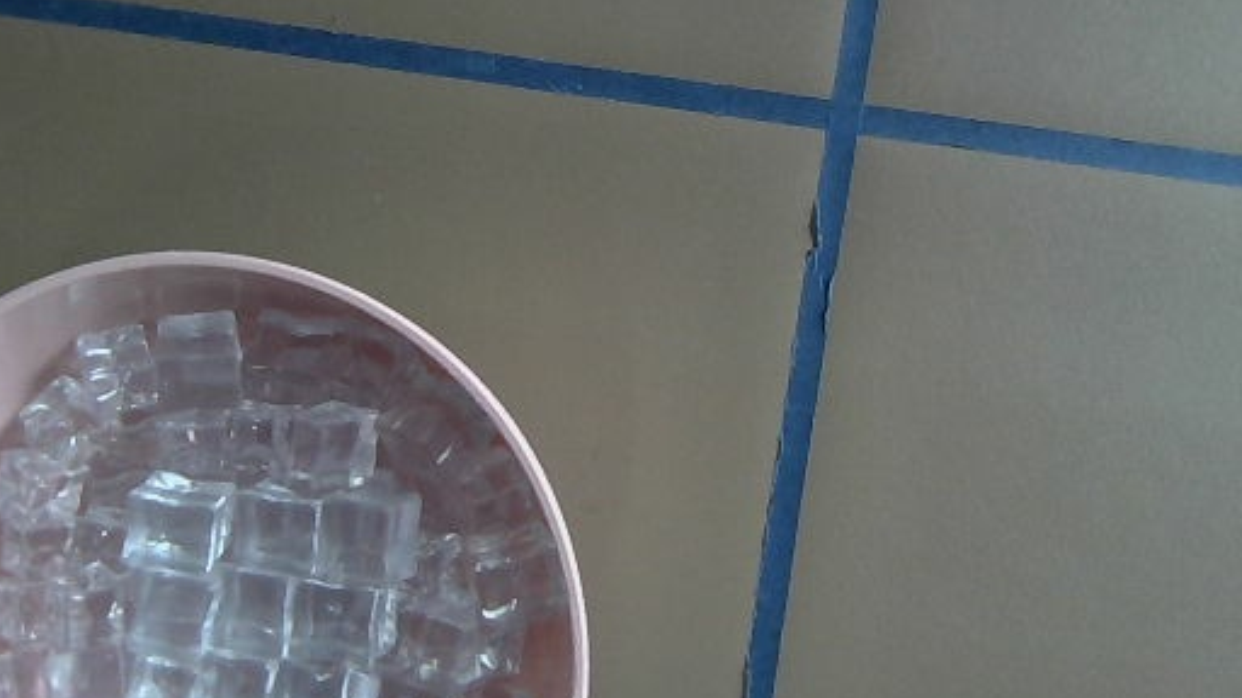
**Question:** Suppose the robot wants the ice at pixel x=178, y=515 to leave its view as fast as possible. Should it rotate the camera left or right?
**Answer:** Right

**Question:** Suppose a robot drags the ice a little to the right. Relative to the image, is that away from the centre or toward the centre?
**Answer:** Toward the centre

